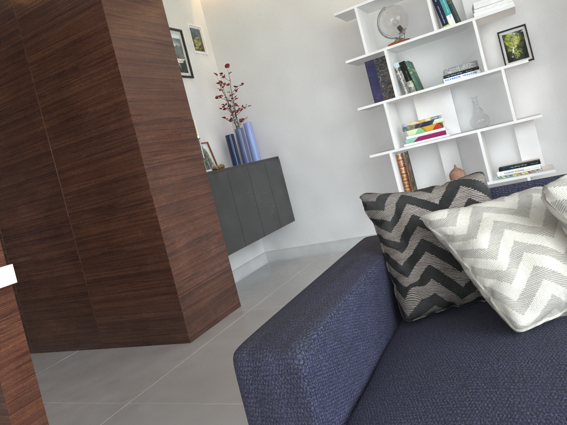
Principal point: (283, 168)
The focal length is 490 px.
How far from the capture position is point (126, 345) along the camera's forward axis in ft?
9.74

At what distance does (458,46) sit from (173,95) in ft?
6.73

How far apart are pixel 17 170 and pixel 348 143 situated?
2.41 metres

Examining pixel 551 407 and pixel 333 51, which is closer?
pixel 551 407

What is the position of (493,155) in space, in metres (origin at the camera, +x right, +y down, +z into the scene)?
(1.51, -0.10, 3.52)

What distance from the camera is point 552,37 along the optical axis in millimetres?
3268

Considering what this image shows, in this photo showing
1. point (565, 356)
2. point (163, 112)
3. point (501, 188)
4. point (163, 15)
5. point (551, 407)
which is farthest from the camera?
point (163, 15)

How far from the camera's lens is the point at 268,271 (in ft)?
13.3

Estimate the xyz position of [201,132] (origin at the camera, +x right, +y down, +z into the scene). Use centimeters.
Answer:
(-67, -30, 402)

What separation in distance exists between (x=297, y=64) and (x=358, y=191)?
1.17 m

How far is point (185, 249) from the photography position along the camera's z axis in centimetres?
288

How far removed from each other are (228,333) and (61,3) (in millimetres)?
2132

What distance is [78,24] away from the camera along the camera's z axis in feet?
9.22

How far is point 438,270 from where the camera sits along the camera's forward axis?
1418 millimetres

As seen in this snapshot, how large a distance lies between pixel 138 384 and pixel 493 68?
3.00 m

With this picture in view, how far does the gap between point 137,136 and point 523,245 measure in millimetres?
2091

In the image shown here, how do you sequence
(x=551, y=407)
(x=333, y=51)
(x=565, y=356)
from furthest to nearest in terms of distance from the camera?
(x=333, y=51)
(x=565, y=356)
(x=551, y=407)

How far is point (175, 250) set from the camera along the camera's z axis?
280 cm

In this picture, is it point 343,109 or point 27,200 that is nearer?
point 27,200

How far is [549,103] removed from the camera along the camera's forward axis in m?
3.33

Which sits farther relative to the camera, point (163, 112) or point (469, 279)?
point (163, 112)

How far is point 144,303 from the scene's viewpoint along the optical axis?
2860 millimetres

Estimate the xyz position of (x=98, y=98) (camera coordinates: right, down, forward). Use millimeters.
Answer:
(-1067, -407, 2816)
